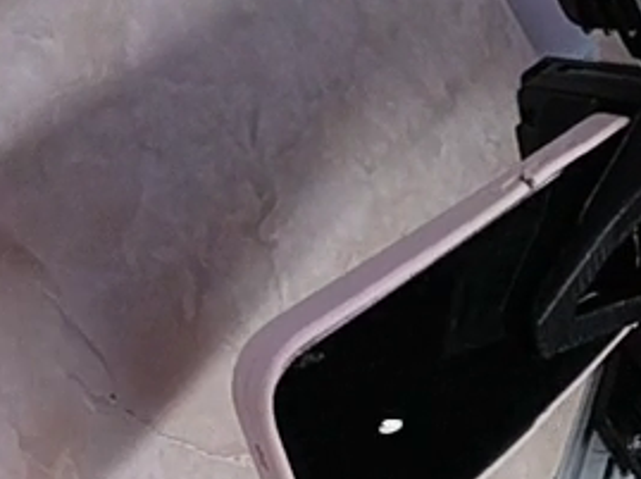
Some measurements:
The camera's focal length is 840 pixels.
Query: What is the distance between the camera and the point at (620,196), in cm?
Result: 21.7 centimeters
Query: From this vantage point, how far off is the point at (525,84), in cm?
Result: 27.9 centimeters
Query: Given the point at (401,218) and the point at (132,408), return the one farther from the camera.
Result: the point at (401,218)
